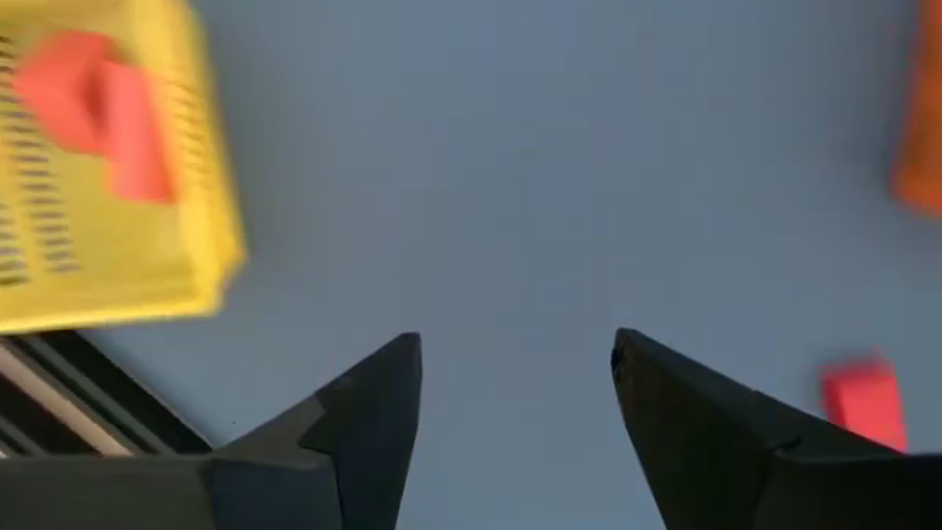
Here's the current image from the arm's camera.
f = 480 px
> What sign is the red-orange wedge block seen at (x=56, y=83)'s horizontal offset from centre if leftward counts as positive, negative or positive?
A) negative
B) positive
B)
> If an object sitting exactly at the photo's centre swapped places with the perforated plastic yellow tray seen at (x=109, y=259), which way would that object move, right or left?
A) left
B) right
A)
